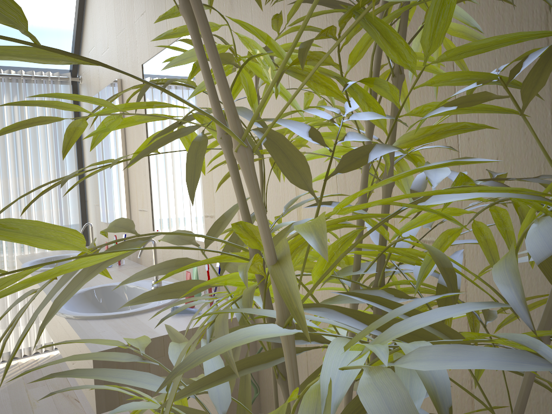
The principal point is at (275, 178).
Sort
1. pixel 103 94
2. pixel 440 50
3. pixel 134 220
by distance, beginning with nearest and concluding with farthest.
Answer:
pixel 440 50, pixel 134 220, pixel 103 94

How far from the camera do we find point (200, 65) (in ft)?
1.22

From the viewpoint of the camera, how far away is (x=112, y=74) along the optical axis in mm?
2928

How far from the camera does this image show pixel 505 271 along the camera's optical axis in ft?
0.73

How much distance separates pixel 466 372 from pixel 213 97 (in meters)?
0.84

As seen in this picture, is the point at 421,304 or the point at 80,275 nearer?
the point at 421,304

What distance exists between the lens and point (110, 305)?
2.12m

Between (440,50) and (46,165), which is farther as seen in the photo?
(46,165)

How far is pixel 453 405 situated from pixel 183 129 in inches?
33.1

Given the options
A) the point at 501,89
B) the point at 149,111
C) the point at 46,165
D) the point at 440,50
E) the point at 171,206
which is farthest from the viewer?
the point at 46,165

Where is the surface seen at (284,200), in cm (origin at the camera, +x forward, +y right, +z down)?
(144, 3, 7)

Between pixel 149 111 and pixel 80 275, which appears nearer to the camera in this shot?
pixel 80 275

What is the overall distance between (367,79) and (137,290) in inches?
76.7

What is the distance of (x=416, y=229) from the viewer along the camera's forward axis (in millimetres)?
513

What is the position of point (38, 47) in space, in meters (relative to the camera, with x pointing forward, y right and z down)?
(0.20, -0.10, -0.06)

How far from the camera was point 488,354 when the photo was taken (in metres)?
0.19

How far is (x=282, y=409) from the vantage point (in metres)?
0.21

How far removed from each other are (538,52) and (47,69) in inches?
156

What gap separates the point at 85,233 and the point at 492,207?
3.83 metres

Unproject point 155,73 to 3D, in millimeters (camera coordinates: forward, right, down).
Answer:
(2313, -584, -508)

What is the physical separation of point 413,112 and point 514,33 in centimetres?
13

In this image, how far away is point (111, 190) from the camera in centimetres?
304

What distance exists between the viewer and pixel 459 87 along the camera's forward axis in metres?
0.91
